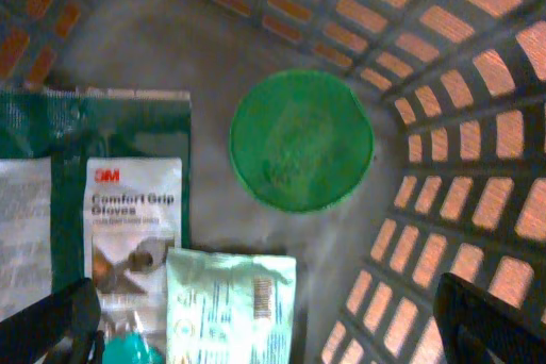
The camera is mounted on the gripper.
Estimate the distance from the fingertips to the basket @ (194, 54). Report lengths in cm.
18.8 centimetres
